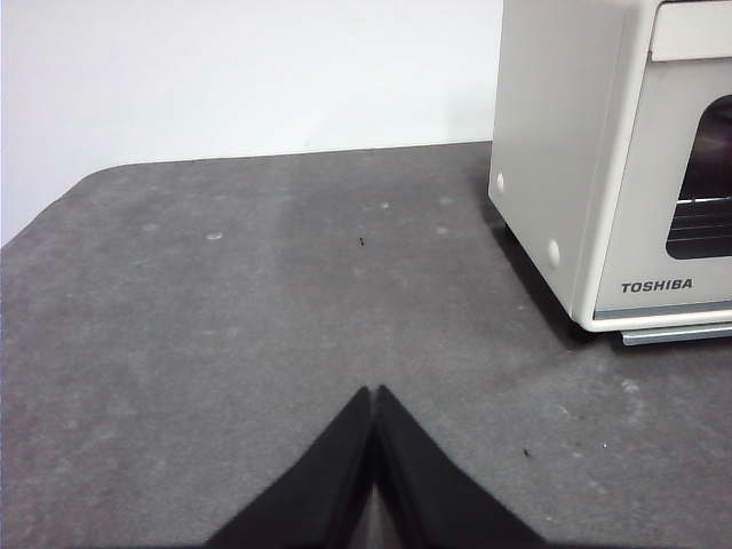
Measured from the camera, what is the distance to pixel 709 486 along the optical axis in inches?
9.72

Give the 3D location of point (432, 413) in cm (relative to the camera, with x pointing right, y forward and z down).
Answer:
(3.3, 29.5, 7.9)

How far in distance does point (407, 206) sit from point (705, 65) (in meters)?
0.34

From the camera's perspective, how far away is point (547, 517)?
0.24 metres

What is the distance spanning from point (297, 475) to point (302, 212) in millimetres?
483

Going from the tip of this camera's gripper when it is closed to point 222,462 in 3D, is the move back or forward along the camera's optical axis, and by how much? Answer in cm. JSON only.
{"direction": "forward", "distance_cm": 14.9}

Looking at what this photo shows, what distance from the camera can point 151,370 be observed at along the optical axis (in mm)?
340

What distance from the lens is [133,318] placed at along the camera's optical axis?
39.2cm

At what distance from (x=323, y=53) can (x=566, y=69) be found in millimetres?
431

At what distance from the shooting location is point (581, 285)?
30.3 centimetres

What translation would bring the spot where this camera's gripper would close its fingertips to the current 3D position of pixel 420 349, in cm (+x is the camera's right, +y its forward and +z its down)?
(2.9, 22.2, 2.0)

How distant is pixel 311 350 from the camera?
34.9cm

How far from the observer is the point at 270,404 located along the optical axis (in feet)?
1.01

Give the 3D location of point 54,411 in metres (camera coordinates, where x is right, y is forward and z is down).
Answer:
(-0.191, 0.311, 0.081)

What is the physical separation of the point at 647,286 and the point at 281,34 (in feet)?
1.74

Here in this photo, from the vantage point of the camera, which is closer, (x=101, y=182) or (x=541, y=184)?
(x=541, y=184)

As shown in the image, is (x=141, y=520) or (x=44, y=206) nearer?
(x=141, y=520)

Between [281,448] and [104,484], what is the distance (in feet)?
0.29

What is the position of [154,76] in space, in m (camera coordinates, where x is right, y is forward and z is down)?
(-0.275, 0.655, -0.250)

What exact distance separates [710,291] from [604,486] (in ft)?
0.46

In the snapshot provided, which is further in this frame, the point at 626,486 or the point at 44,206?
the point at 44,206

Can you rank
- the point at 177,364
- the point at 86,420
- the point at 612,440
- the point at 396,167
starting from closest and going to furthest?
the point at 612,440, the point at 86,420, the point at 177,364, the point at 396,167

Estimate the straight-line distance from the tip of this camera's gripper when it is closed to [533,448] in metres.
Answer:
0.18

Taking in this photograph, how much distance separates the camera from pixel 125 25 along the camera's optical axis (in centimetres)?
62.4

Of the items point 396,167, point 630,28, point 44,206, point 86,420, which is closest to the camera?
point 630,28

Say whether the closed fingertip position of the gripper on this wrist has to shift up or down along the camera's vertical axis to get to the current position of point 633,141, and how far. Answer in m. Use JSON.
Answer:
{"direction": "up", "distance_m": 0.095}

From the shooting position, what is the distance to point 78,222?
1.824ft
